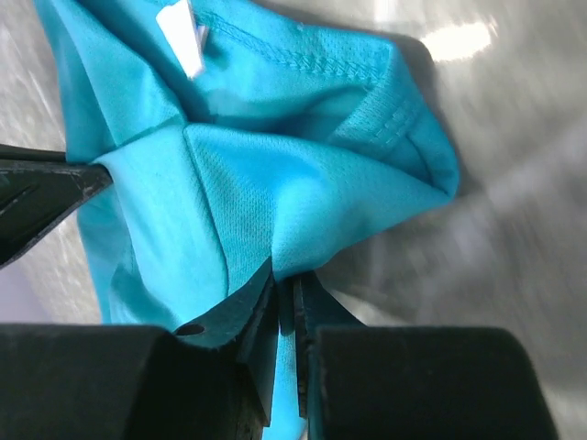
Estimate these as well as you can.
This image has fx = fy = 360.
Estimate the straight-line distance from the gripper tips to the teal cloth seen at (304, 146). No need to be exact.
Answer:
6 cm
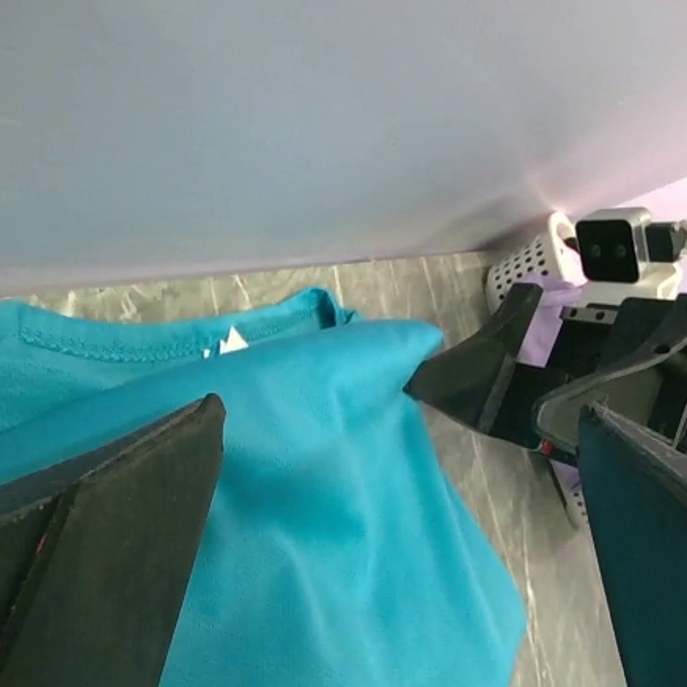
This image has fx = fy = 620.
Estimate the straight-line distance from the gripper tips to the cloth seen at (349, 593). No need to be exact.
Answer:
12 cm
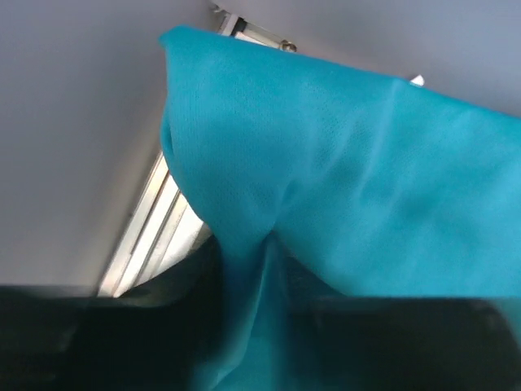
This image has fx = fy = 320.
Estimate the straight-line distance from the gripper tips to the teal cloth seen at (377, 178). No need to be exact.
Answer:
8 cm
